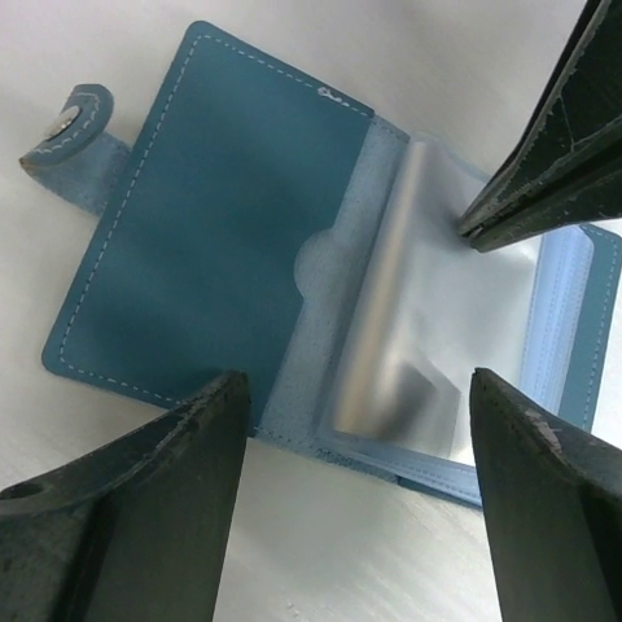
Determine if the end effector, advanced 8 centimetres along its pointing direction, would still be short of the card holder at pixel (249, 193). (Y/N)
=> N
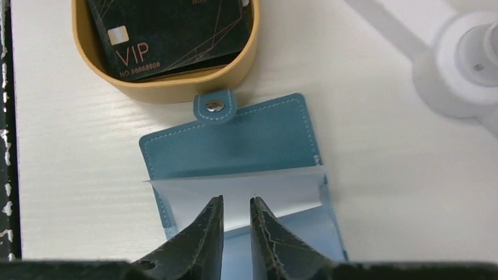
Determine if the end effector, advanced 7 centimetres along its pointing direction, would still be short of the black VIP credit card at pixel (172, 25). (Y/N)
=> Y
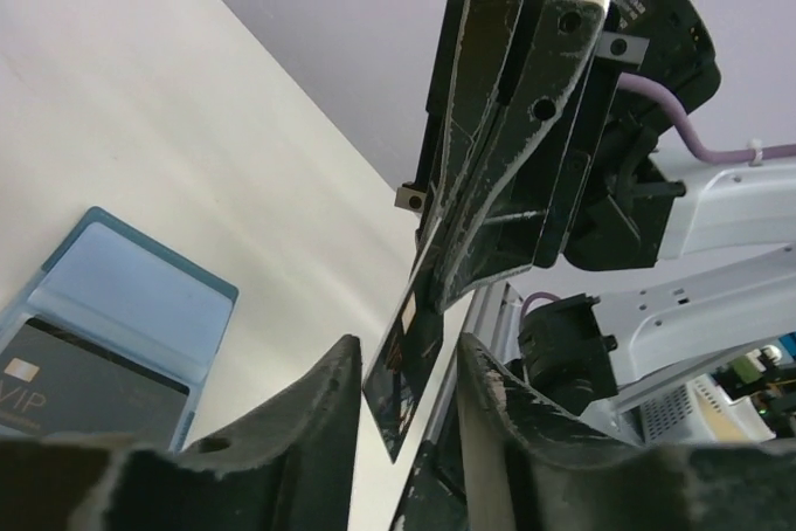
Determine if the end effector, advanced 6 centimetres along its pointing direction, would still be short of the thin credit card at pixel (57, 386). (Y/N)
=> N
